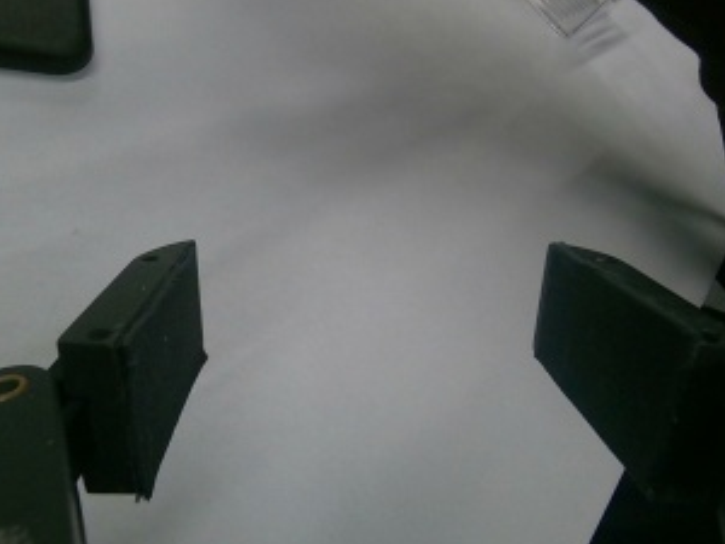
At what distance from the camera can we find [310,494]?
153 mm

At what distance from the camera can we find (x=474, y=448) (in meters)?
0.189

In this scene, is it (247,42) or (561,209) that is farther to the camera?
(561,209)

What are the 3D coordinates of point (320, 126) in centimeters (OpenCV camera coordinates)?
(-1.9, -6.2, 22.2)

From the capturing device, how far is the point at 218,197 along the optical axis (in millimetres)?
182

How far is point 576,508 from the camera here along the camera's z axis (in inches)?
7.85

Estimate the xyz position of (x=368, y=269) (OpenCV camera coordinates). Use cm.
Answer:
(0.2, -0.1, 20.1)

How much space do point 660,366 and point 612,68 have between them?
371 millimetres

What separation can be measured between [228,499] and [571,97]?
31.2 cm

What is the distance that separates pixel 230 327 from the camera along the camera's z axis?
0.164 meters

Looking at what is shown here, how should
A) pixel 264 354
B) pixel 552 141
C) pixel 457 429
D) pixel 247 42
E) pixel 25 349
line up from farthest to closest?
1. pixel 552 141
2. pixel 247 42
3. pixel 457 429
4. pixel 264 354
5. pixel 25 349

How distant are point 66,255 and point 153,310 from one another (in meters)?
0.094

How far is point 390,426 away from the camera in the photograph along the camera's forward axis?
0.176m

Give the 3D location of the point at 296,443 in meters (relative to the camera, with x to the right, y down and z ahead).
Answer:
(-0.020, 0.052, 0.158)

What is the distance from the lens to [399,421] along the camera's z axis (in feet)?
0.588

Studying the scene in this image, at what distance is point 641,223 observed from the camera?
314mm

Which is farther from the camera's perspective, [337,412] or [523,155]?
[523,155]

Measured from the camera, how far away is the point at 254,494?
146mm

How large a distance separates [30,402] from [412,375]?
0.472 feet

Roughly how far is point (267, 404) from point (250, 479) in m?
0.022

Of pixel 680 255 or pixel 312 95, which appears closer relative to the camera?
pixel 312 95

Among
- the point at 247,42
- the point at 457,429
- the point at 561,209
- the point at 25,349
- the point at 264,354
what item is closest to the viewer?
the point at 25,349

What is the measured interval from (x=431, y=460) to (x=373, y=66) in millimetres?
184
